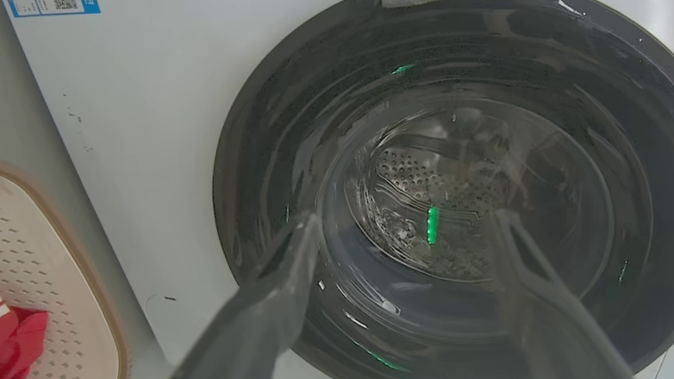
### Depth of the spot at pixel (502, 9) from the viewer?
30 cm

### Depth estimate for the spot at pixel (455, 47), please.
32 cm

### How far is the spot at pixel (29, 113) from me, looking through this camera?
53 cm

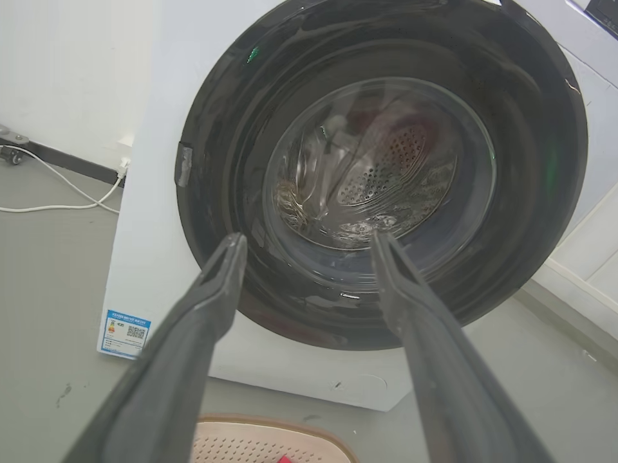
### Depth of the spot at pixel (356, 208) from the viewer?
48 cm

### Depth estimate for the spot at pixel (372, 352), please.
60 cm

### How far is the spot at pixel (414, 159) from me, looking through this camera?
43 cm

